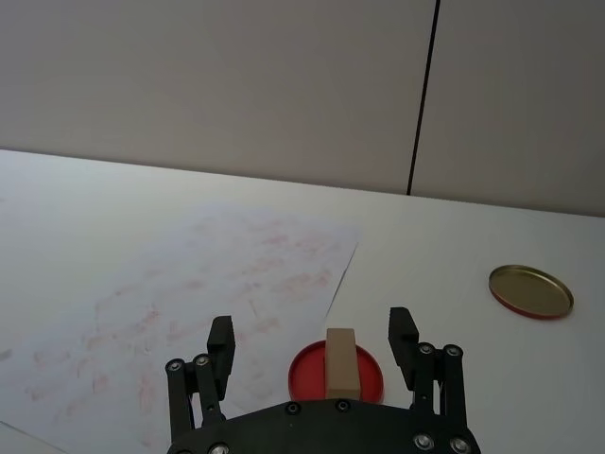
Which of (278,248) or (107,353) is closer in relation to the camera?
(107,353)

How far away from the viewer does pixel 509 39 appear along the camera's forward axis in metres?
0.367

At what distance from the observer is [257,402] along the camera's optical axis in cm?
24.6

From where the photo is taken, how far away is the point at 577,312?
30.9cm

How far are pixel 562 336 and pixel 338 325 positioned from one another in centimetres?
17.5

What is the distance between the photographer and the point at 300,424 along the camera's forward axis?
0.344 ft

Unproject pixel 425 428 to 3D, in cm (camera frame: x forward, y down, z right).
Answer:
(10.1, 5.5, 3.4)

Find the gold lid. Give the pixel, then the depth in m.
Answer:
[531,290], 0.327 m

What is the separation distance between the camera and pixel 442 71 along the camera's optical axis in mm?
399

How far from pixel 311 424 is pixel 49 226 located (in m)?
0.442

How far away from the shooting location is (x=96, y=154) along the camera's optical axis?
0.587 metres

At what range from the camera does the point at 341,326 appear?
0.301m

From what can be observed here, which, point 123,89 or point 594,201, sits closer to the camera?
point 594,201

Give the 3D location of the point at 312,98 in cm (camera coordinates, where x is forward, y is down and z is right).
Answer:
(45.2, -15.6, 1.4)

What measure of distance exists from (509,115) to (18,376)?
507 millimetres

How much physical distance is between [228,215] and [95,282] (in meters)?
0.159

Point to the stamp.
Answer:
[340,363]

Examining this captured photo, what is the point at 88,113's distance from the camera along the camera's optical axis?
0.550 meters

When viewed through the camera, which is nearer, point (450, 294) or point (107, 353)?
point (107, 353)
